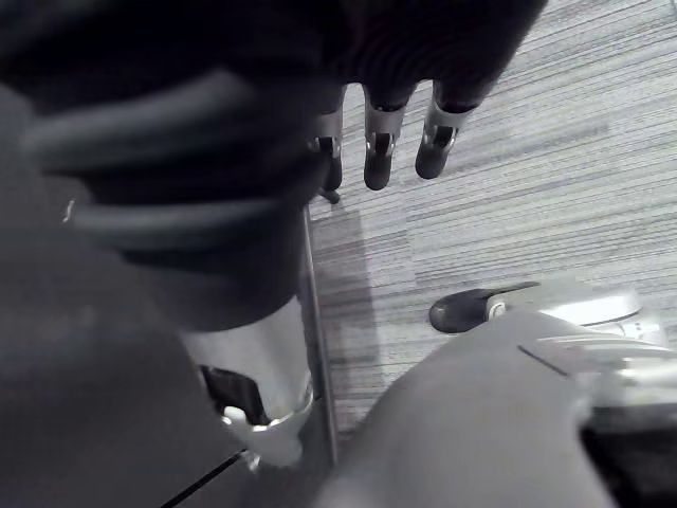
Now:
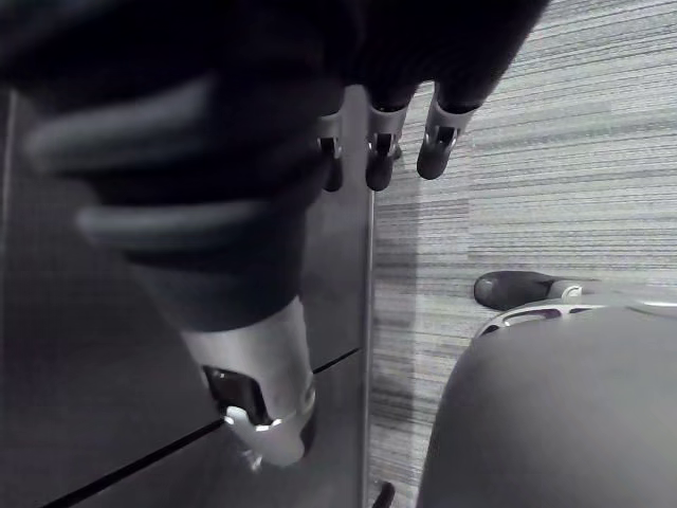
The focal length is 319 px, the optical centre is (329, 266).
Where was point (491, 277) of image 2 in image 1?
[441, 304]
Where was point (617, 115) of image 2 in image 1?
[517, 139]
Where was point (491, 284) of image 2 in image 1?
[443, 310]
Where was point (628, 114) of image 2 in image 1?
[527, 137]
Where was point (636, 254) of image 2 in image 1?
[561, 257]
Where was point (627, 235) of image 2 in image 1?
[549, 241]
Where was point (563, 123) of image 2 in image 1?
[473, 152]
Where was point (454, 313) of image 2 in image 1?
[414, 340]
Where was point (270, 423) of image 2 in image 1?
on the gripper
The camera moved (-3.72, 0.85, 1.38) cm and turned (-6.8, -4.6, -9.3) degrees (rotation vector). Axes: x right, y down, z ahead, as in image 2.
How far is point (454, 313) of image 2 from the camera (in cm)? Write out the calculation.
Same point in image 1: (414, 340)
Lens distortion: small
Corrected for the turn = (414, 340) rotated by (6.8, 4.6, 9.3) degrees = (430, 317)
Disparity in x = 430 - 454 = -24 px
Pixels from centre = 430 - 329 = 101 px
Depth = (focal length * move right - pixels from centre * move ahead) / disparity = (319 * (-3.72) - 101 * 1.38) / (-24) = (-1186.68 - 139.38) / (-24) = -1326.06 / (-24) = 55.3 cm
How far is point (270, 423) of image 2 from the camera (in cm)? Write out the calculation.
Same point in image 1: it moves with the camera, so can't triangulate
Estimated depth ~ 6.8 cm
